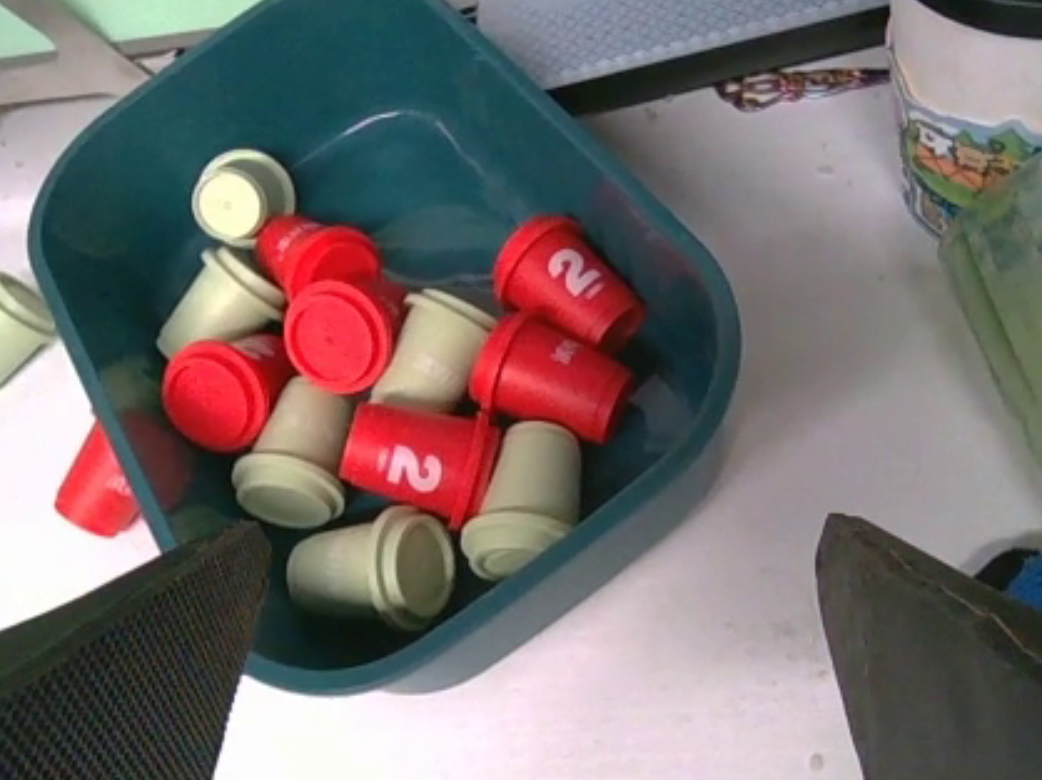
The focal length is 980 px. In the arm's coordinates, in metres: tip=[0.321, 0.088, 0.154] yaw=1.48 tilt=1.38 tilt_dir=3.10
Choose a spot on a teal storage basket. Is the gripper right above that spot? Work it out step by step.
Teal storage basket: pixel (449, 153)
Where the gripper would land: (669, 734)
Error right in the image: about -0.067 m
Error up in the image: about 0.219 m
Image right, in the arm's axes = (cos(yaw), sin(yaw)) = (cos(1.48), sin(1.48)) = (0.091, 0.996)
Image up, in the arm's axes = (-sin(yaw), cos(yaw)) = (-0.996, 0.091)
Move = error right * image right + error up * image up = -0.067 * (0.091, 0.996) + 0.219 * (-0.996, 0.091) = (-0.224, -0.047) m
Target = tip + move = (0.321, 0.088) + (-0.224, -0.047) = (0.097, 0.041) m
Distance to move = sqrt((-0.224)^2 + (-0.047)^2) = 0.229 m
Lined up (within 0.02 m)? 0.229 >= 0.02, so no
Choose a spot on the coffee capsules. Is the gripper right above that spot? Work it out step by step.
Coffee capsules: pixel (410, 452)
Where the gripper would land: (669, 734)
Error right in the image: about -0.063 m
Error up in the image: about 0.076 m
Image right, in the arm's axes = (cos(yaw), sin(yaw)) = (cos(1.48), sin(1.48)) = (0.091, 0.996)
Image up, in the arm's axes = (-sin(yaw), cos(yaw)) = (-0.996, 0.091)
Move = error right * image right + error up * image up = -0.063 * (0.091, 0.996) + 0.076 * (-0.996, 0.091) = (-0.081, -0.056) m
Target = tip + move = (0.321, 0.088) + (-0.081, -0.056) = (0.240, 0.032) m
Distance to move = sqrt((-0.081)^2 + (-0.056)^2) = 0.098 m
Lined up (within 0.02 m)? 0.098 >= 0.02, so no
